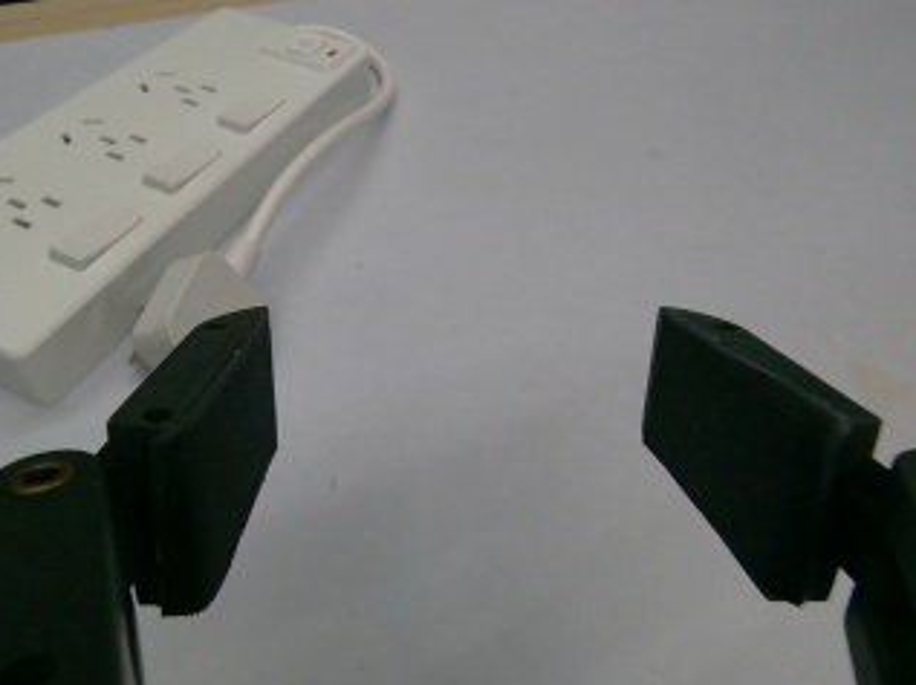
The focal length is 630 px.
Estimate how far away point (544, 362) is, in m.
0.213
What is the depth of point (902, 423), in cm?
20.7
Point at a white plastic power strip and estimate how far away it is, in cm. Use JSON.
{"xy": [7, 267], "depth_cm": 19.6}
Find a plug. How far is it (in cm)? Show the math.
Pixel: (203, 290)
Endpoints: (132, 331), (236, 273)
Span in pixels = sqrt((236 - 132)^2 + (331 - 273)^2) = 119 px
True span: about 3.5 cm
Distance from the camera = focal length * true span / span in pixels = 630 * 3.5 / 119 = 18.5 cm
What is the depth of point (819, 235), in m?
0.267
